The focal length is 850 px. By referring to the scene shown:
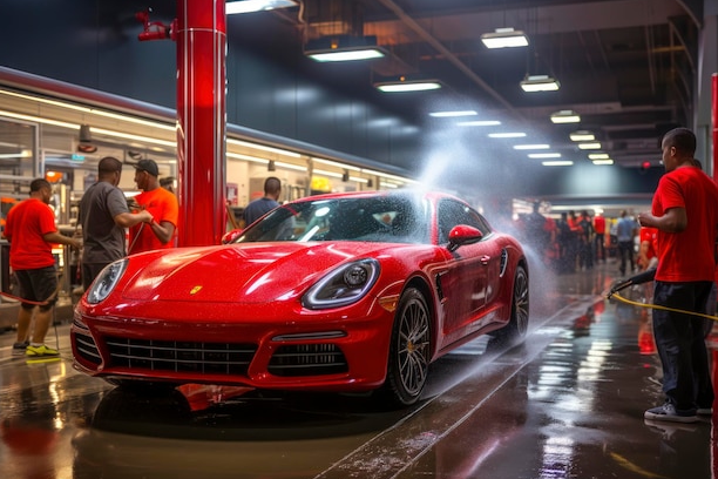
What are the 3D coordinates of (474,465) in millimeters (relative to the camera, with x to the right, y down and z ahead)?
(487, 951, 3573)

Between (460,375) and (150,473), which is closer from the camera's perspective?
(150,473)

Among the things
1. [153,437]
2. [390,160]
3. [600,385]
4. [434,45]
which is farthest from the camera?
[390,160]

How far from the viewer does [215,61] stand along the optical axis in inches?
279

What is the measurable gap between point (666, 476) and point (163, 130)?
34.2 ft

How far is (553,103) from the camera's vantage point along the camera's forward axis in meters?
25.6

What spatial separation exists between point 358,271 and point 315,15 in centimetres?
1089

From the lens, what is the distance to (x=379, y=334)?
4265mm

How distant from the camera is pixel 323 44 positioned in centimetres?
1372

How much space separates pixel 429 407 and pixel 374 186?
17.9m

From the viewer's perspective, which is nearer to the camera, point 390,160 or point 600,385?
point 600,385

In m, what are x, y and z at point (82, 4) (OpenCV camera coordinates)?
(-3.14, -2.68, 9.66)

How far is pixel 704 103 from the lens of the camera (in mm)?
15451

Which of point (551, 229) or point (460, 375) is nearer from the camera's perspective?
point (460, 375)

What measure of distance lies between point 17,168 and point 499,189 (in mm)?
27839

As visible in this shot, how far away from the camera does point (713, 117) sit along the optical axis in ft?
36.7

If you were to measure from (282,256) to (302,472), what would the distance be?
144 centimetres

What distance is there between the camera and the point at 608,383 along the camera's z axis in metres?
5.54

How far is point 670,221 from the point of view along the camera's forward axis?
4.40m

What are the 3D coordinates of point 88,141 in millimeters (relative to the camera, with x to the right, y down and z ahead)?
(-3599, -1304, 11295)

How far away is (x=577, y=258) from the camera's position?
26.8 m

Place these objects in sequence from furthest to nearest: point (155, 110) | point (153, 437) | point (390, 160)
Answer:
point (390, 160)
point (155, 110)
point (153, 437)

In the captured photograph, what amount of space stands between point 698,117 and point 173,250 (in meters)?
14.5
